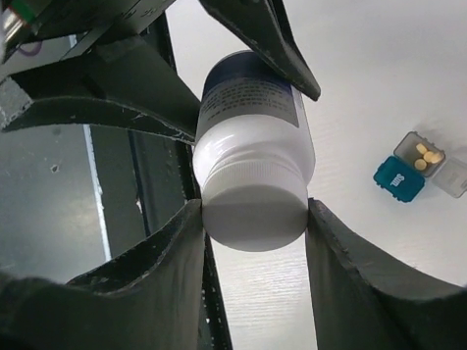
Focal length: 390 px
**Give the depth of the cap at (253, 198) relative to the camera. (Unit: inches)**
5.2

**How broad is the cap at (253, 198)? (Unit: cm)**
3.7

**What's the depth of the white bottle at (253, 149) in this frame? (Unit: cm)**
14.2

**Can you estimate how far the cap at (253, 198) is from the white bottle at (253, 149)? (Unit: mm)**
20

